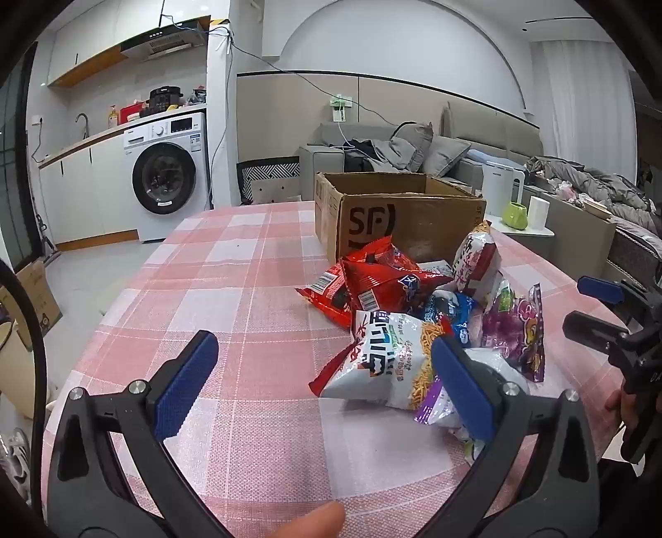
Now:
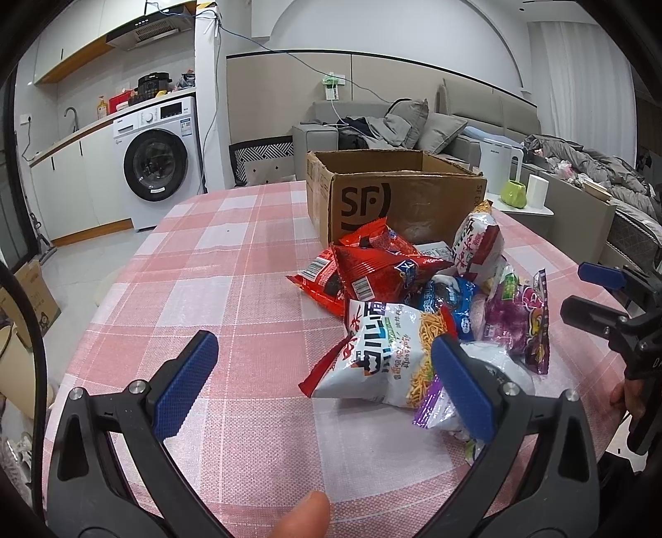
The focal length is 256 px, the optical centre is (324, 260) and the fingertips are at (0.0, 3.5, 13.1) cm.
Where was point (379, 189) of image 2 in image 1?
[385, 210]
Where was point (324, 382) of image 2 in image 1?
[332, 382]
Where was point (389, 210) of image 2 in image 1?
[393, 229]
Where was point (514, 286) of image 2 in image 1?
[510, 299]
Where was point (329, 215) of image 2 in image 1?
[338, 233]
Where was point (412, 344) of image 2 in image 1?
[414, 349]
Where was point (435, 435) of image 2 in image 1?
[435, 436]
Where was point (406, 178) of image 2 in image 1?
[410, 200]
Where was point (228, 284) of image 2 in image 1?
[238, 295]
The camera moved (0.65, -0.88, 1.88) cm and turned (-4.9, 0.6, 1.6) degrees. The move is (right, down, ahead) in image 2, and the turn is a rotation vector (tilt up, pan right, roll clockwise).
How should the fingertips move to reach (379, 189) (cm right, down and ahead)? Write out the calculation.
Same point in image 1: (385, 210)
Lens distortion: small
Corrected for the turn = (385, 210) rotated by (4.9, -0.6, -1.6) degrees = (382, 185)
Shift in y = 185 - 189 = -4 px, too small to triangulate
Estimated depth: about 30.5 cm
Right of the camera: about 6.9 cm
Down from the camera: about -8.8 cm
Offset = (right, down, depth) - fingertips = (6.9, -8.8, 30.5) - (0.0, 3.5, 13.1) = (6.9, -12.3, 17.4) cm
Between the fingers? no
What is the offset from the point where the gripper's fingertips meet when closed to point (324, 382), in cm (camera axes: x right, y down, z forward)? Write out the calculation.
Same point in image 1: (332, 382)
Lens distortion: small
Corrected for the turn = (332, 382) rotated by (4.9, -0.6, -1.6) degrees = (332, 356)
Shift in y = 356 - 382 = -26 px
Pixels from centre = 356 - 260 = 96 px
Depth = (focal length * move down - pixels from centre * move ahead) / shift = (256 * (-0.88) - 96 * 1.88) / (-26) = (-225.28 - 180.48) / (-26) = -405.76 / (-26) = 15.6 cm
Right of the camera: about 0.0 cm
Down from the camera: about 8.1 cm
Offset = (right, down, depth) - fingertips = (0.0, 8.1, 15.6) - (0.0, 3.5, 13.1) = (0.0, 4.6, 2.5) cm
Between the fingers? no
